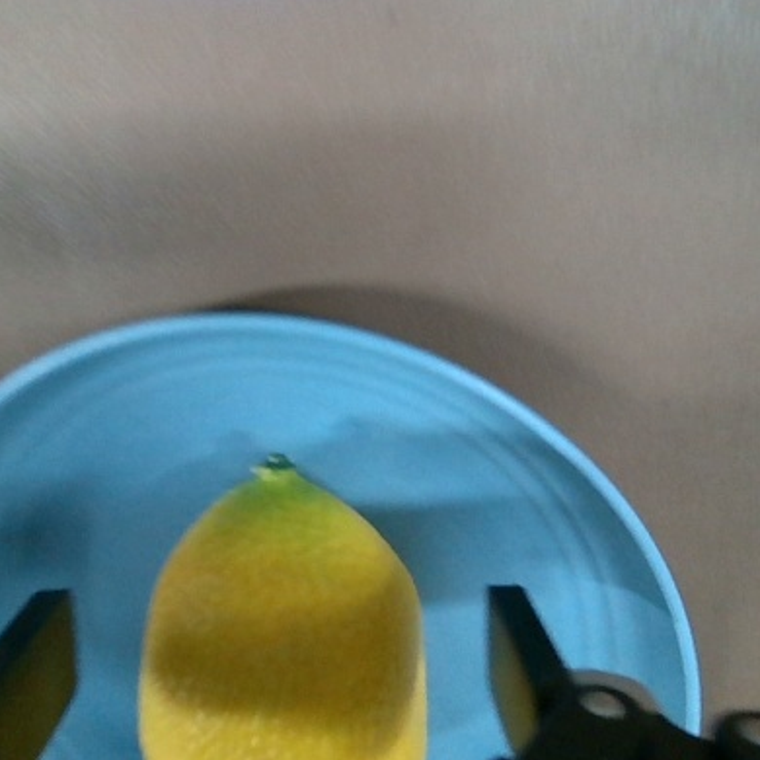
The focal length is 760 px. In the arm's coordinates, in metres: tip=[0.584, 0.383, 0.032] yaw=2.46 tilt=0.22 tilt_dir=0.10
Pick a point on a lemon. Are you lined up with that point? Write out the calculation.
Lemon: pixel (281, 684)
Where the gripper would land: (282, 602)
Offset right in the picture: about 0.005 m
Offset up in the picture: about -0.002 m
Picture right, in the arm's axes = (cos(yaw), sin(yaw)) = (cos(2.46), sin(2.46)) = (-0.777, 0.630)
Picture up, in the arm's axes = (-sin(yaw), cos(yaw)) = (-0.630, -0.777)
Move = offset right * picture right + offset up * picture up = 0.005 * (-0.777, 0.630) + (-0.002) * (-0.630, -0.777) = (-0.003, 0.005) m
Goal = tip + move = (0.584, 0.383) + (-0.003, 0.005) = (0.581, 0.388) m
Distance to move = sqrt((-0.003)^2 + 0.005^2) = 0.006 m
Lined up (within 0.02 m)? 0.006 < 0.02, so yes
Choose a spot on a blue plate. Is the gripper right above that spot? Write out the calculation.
Blue plate: pixel (69, 480)
Where the gripper would land: (282, 602)
Offset right in the picture: about -0.060 m
Offset up in the picture: about 0.013 m
Picture right, in the arm's axes = (cos(yaw), sin(yaw)) = (cos(2.46), sin(2.46)) = (-0.777, 0.630)
Picture up, in the arm's axes = (-sin(yaw), cos(yaw)) = (-0.630, -0.777)
Move = offset right * picture right + offset up * picture up = -0.060 * (-0.777, 0.630) + 0.013 * (-0.630, -0.777) = (0.038, -0.048) m
Goal = tip + move = (0.584, 0.383) + (0.038, -0.048) = (0.622, 0.335) m
Distance to move = sqrt(0.038^2 + (-0.048)^2) = 0.061 m
Lined up (within 0.02 m)? 0.061 >= 0.02, so no
